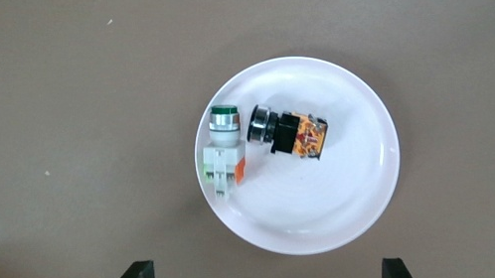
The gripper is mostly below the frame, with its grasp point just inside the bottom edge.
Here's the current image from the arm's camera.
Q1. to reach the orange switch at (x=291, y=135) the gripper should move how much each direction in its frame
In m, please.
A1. 0.011m to the right, 0.032m up, 0.173m forward

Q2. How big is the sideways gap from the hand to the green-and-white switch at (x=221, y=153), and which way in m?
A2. 0.050m to the left

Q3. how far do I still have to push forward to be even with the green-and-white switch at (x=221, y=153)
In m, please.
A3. 0.174m

